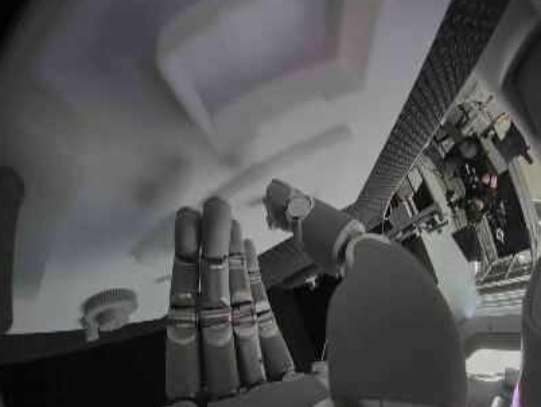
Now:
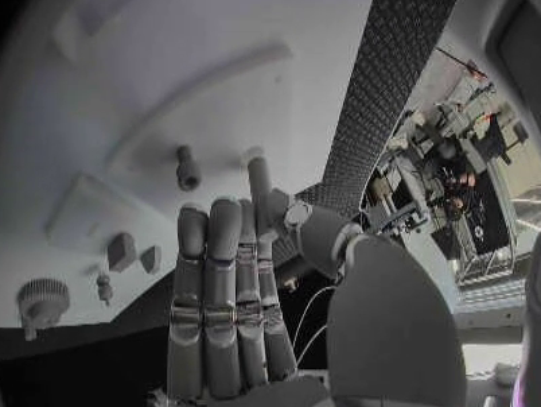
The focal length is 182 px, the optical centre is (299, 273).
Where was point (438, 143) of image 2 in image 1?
[459, 142]
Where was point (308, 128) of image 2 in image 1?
[352, 170]
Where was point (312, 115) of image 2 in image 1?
[357, 162]
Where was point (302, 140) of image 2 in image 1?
[346, 178]
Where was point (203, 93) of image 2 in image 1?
[287, 158]
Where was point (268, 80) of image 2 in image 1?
[332, 146]
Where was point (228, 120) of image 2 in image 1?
[299, 173]
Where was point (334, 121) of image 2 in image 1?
[372, 163]
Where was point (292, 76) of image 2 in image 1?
[348, 141]
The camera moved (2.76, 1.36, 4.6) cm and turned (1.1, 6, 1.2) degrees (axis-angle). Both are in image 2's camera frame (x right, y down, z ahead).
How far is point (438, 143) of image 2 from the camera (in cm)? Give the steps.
Match in image 1: (459, 142)
Lens distortion: too large to triangulate
Estimated depth ≈ 157.3 cm
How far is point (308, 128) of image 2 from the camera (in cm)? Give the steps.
Match in image 1: (352, 170)
Lens distortion: too large to triangulate
Estimated depth ≈ 13.4 cm
